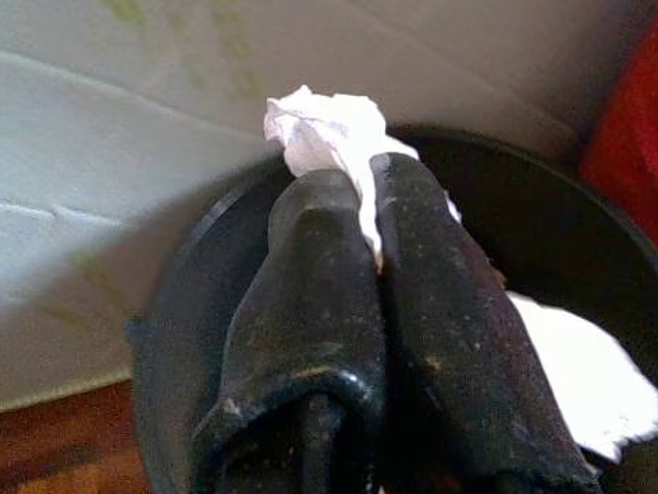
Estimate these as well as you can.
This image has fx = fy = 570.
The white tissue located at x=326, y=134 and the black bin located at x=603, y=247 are 284 mm apart.
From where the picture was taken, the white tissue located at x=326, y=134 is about 95 mm away.
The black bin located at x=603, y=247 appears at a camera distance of 327 mm.
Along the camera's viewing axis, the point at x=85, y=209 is 364 mm out.
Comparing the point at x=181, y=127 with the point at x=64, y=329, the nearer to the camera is the point at x=181, y=127.
